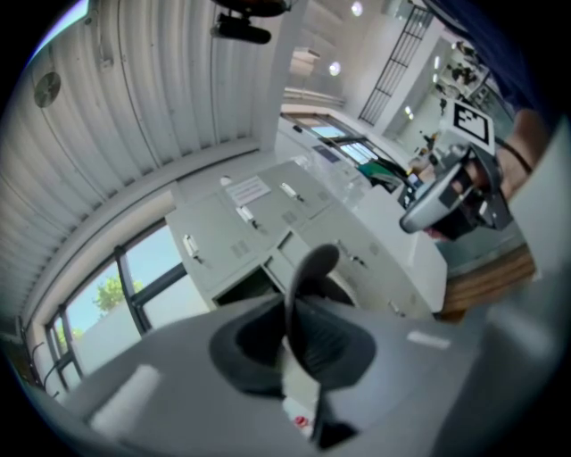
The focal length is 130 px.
The spot at (337, 149): less than 200 centimeters from camera? Answer: nope
Give me the range from the camera to the spot at (322, 133). Answer: ~314 centimeters
How far is it from the spot at (322, 133) over to the spot at (276, 163)? Answer: ~259 centimeters
The spot at (375, 136) further away than the spot at (385, 186)? Answer: yep
From the viewpoint of this shot, is the spot at (276, 163) under 310 centimeters away? Answer: yep
Which has the larger depth value, the spot at (275, 190) or the spot at (323, 135)? Answer: the spot at (323, 135)
Report the point-to-point distance between the spot at (385, 186) and the spot at (323, 135). Answer: ~238 centimeters
Please compute the straight-line distance between the spot at (337, 149) and the spot at (275, 190). Answer: ~281 centimeters
